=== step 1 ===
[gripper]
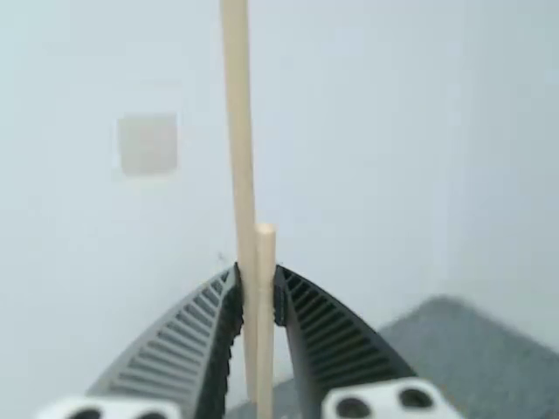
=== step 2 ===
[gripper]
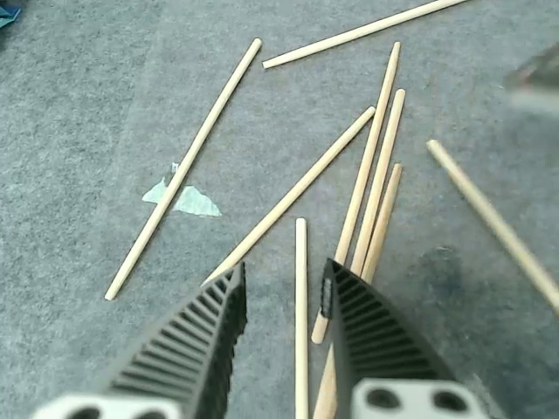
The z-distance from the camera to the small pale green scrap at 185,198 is 23.5 centimetres.
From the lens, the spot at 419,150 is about 22.4 centimetres away.
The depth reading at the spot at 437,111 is 23.3 centimetres.
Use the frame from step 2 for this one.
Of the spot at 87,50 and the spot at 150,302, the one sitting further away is the spot at 87,50.
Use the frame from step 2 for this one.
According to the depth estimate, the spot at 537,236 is 19.5 centimetres from the camera.
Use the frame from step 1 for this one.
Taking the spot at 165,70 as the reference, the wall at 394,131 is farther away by 19.8 centimetres.
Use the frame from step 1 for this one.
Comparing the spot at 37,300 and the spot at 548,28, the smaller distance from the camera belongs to the spot at 37,300.
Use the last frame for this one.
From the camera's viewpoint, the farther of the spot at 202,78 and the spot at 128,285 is the spot at 202,78.
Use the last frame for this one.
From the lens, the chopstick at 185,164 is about 24.1 centimetres away.
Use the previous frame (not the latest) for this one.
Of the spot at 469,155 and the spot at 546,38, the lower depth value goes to the spot at 546,38.
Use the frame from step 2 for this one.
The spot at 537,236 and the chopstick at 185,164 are 19.4 centimetres apart.
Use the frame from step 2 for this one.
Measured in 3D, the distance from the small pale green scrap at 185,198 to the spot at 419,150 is 13.8 centimetres.
